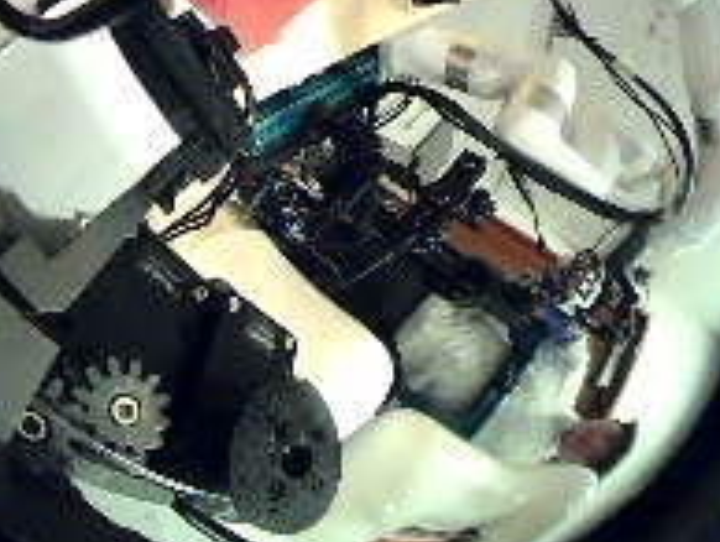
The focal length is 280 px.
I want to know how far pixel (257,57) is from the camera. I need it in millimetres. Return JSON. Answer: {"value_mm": 209}
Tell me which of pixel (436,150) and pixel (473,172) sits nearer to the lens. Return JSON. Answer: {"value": "pixel (473,172)"}
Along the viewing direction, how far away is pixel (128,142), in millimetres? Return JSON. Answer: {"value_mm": 185}
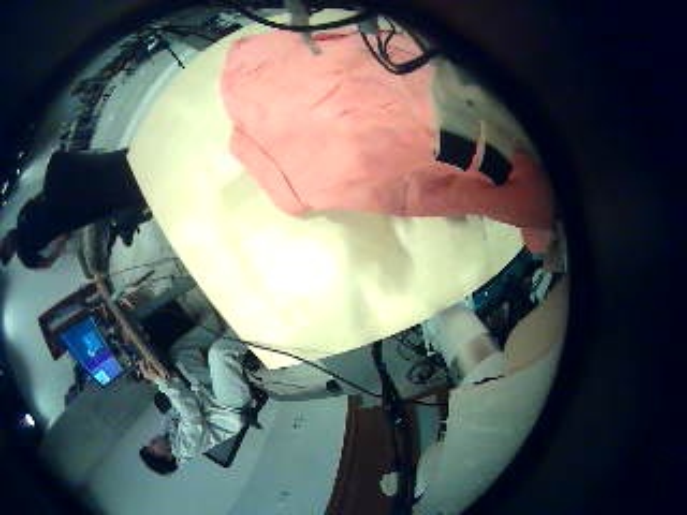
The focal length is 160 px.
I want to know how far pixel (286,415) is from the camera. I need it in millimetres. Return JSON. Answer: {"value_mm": 1524}
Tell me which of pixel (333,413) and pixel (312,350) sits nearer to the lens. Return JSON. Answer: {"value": "pixel (312,350)"}
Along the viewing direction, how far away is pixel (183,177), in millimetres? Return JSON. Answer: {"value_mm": 249}
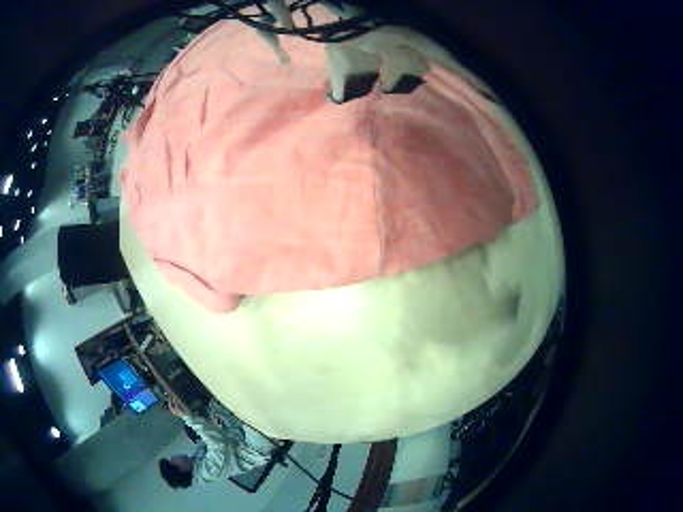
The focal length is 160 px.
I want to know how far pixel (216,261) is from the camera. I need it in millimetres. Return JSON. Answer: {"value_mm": 130}
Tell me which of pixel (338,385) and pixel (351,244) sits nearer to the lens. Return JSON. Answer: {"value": "pixel (351,244)"}
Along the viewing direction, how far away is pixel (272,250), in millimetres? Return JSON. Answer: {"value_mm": 104}
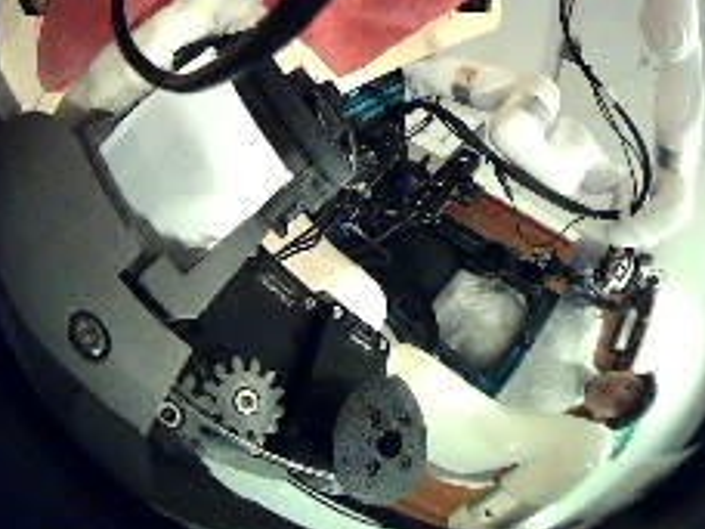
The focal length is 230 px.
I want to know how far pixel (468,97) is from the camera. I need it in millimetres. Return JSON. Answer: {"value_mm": 325}
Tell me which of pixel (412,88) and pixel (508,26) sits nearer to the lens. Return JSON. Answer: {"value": "pixel (412,88)"}
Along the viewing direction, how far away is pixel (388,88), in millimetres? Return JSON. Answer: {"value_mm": 390}
